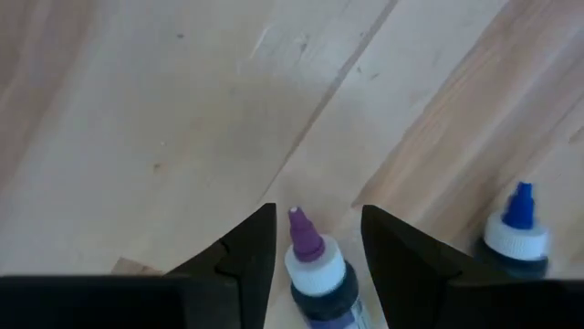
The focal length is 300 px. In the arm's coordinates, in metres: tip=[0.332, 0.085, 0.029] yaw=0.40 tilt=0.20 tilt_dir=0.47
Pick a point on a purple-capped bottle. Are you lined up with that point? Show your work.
Purple-capped bottle: pixel (315, 274)
Where the gripper would land: (296, 175)
Error right in the picture ≈ 0.003 m
Error up in the picture ≈ -0.038 m
Picture right, in the arm's axes = (cos(yaw), sin(yaw)) = (cos(0.40), sin(0.40)) = (0.921, 0.389)
Picture up, in the arm's axes = (-sin(yaw), cos(yaw)) = (-0.389, 0.921)
Move = error right × picture right + error up × picture up = 0.003 × (0.921, 0.389) + (-0.038) × (-0.389, 0.921) = (0.018, -0.034) m
Goal = tip + move = (0.332, 0.085) + (0.018, -0.034) = (0.350, 0.051) m
Length of the move = √(0.018² + (-0.034)²) = 0.038 m
Lined up (within 0.02 m)? 0.038 ≥ 0.02, so no
